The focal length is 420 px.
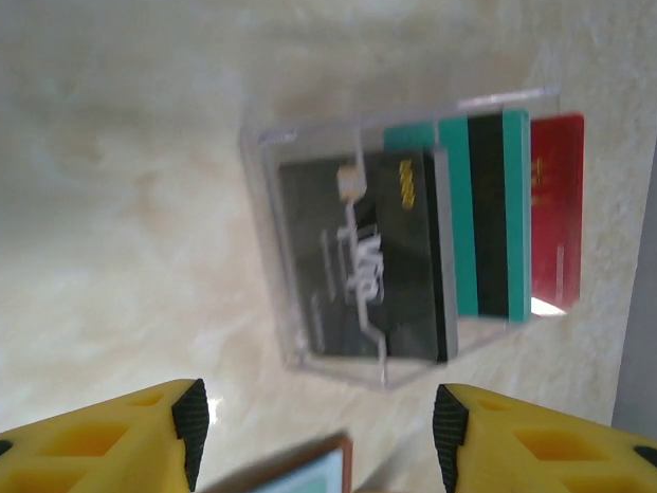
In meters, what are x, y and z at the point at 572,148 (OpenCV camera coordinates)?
(0.100, -0.040, 0.172)

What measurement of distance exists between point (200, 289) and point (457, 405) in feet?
0.350

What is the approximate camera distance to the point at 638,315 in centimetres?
52.4

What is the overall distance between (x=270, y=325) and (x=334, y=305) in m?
0.031

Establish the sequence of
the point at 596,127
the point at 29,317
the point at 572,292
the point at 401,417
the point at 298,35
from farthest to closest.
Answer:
1. the point at 596,127
2. the point at 401,417
3. the point at 572,292
4. the point at 298,35
5. the point at 29,317

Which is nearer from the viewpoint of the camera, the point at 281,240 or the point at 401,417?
the point at 281,240

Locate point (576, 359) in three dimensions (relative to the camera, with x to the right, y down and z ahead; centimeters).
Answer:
(23.6, 10.8, 39.9)

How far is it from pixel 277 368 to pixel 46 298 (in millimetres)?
95

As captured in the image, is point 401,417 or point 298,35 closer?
point 298,35

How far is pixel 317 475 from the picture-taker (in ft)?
0.651

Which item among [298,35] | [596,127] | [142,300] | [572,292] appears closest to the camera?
[142,300]

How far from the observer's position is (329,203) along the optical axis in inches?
6.09

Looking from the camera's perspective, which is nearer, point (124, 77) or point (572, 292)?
point (124, 77)

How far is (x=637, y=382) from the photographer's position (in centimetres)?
52.9

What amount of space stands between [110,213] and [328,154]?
0.302 ft

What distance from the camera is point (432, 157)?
143 mm

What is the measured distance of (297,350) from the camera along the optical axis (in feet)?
0.620

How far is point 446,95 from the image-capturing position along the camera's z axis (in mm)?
228

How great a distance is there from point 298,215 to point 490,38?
6.79 inches

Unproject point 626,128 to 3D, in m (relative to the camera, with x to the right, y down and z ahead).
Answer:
(0.278, -0.110, 0.392)

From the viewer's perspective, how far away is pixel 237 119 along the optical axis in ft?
0.511

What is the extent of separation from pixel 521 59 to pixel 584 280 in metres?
0.221

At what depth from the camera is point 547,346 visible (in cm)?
35.4
